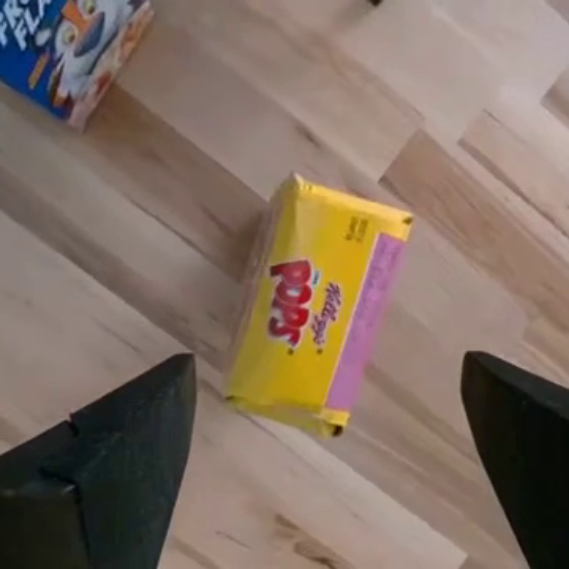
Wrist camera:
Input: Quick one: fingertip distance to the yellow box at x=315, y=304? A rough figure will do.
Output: 4 centimeters
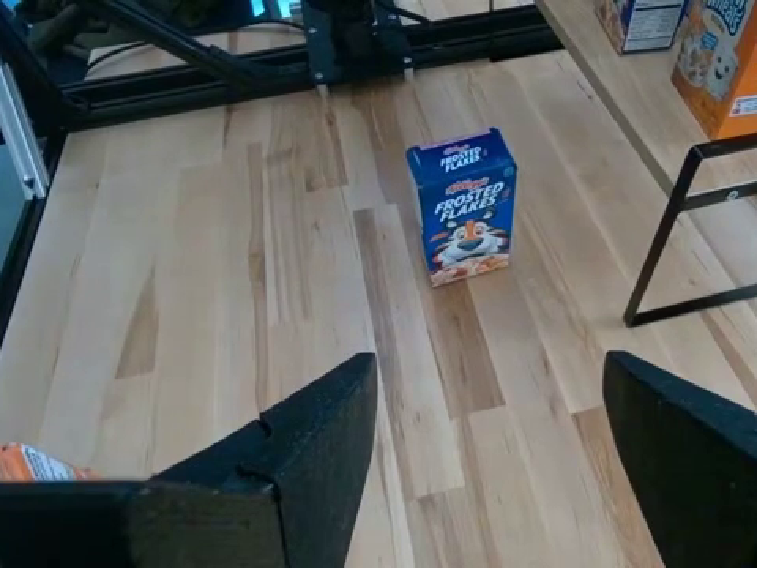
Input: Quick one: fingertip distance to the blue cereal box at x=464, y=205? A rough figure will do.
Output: 28 centimeters
